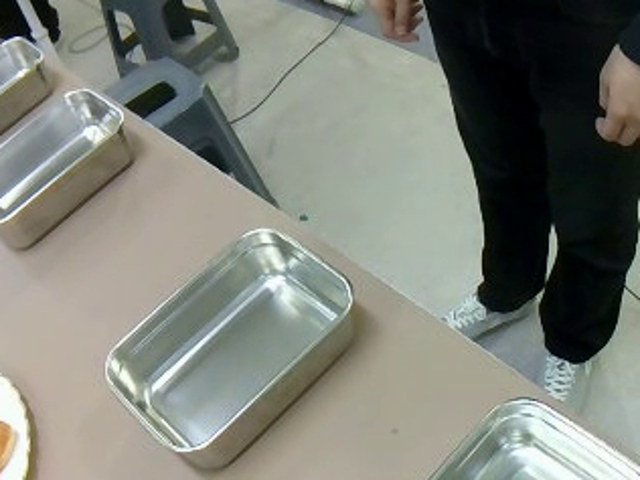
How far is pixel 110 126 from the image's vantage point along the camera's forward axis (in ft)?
2.626

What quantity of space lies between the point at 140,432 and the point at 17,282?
253mm

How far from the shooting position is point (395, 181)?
6.508 ft

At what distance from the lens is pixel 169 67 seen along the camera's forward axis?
1721 mm

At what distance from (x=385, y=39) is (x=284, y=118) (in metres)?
0.474

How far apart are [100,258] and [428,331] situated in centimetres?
34.2

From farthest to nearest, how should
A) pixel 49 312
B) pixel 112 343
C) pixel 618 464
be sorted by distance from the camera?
pixel 49 312 > pixel 112 343 > pixel 618 464

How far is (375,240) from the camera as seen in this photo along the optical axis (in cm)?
186.1

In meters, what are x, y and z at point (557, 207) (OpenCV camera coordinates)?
(0.368, -0.057, 1.100)

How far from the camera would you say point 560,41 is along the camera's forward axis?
81.2 cm

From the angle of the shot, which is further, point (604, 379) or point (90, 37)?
point (90, 37)

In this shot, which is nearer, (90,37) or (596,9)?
(596,9)

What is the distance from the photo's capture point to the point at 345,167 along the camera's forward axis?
2060 mm

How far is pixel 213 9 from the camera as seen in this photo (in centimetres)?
236.3

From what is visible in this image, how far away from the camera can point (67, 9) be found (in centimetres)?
306.0

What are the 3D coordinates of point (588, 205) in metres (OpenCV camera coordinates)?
(0.398, -0.059, 1.044)

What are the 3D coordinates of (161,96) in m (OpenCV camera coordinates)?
(-0.378, -0.343, 1.683)

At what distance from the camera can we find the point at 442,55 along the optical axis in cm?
105.9

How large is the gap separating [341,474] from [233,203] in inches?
12.08

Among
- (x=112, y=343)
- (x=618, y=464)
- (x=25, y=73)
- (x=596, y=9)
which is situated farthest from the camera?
(x=25, y=73)

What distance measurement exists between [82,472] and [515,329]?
1175mm

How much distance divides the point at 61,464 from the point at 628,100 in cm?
65.4

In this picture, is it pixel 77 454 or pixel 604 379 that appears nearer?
pixel 77 454
